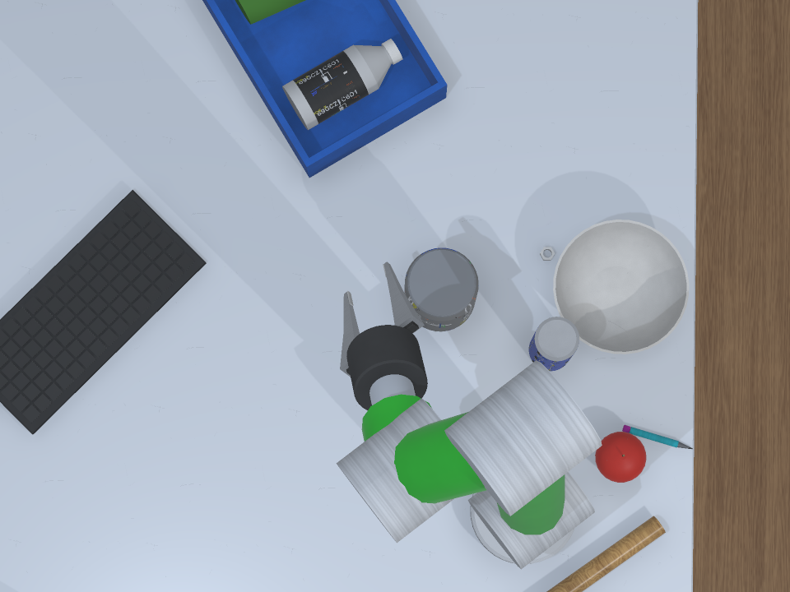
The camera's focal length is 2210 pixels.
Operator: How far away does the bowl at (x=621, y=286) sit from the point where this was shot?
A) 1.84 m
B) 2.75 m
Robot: B
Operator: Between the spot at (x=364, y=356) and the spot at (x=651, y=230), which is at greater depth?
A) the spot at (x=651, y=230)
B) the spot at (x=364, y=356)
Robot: A
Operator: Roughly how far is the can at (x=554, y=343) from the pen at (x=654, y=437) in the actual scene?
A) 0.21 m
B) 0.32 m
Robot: A
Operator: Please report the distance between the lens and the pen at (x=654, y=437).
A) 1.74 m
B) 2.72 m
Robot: B
